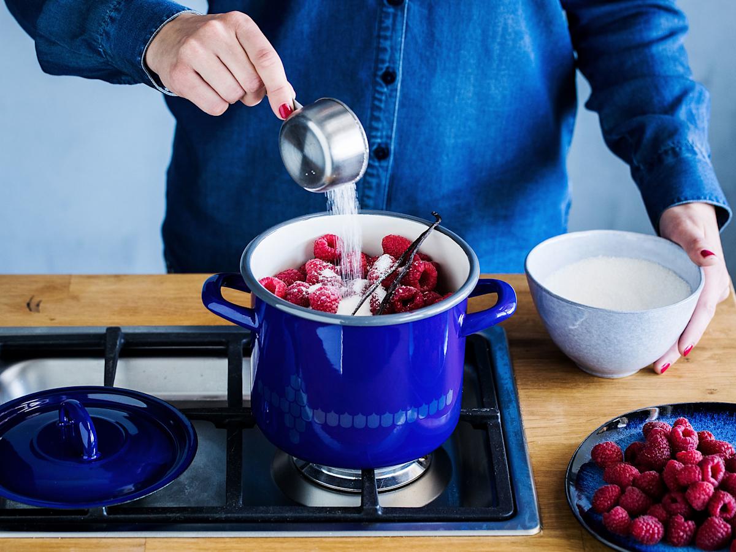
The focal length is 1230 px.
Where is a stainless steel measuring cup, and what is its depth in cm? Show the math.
Pixel: (323, 145)
Edge pixels: (295, 100), (341, 184)
Size in pixels = √((341 - 295)² + (184 - 100)²) = 96 px
Actual size ≈ 7.9 cm
Depth = focal length · actual size / size in pixels = 1230 · 7.9 / 96 = 101.2 cm
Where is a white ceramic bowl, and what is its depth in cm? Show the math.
Pixel: (606, 326)
Edge pixels: (527, 275), (683, 327)
Size in pixels = √((683 - 527)² + (327 - 275)²) = 164 px
Actual size ≈ 14.6 cm
Depth = focal length · actual size / size in pixels = 1230 · 14.6 / 164 = 109.5 cm
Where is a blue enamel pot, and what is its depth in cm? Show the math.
Pixel: (358, 354)
Edge pixels: (206, 306), (462, 357)
Size in pixels = √((462 - 206)² + (357 - 306)²) = 261 px
Actual size ≈ 20.1 cm
Depth = focal length · actual size / size in pixels = 1230 · 20.1 / 261 = 94.7 cm
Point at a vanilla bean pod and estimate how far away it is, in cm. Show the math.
Pixel: (398, 264)
Edge pixels: (354, 315), (440, 216)
Size in pixels = √((440 - 354)² + (315 - 216)²) = 131 px
Actual size ≈ 10.8 cm
Depth = focal length · actual size / size in pixels = 1230 · 10.8 / 131 = 101.4 cm
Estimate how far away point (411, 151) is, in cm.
139.0
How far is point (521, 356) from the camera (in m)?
1.150
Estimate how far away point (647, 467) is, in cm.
95.7
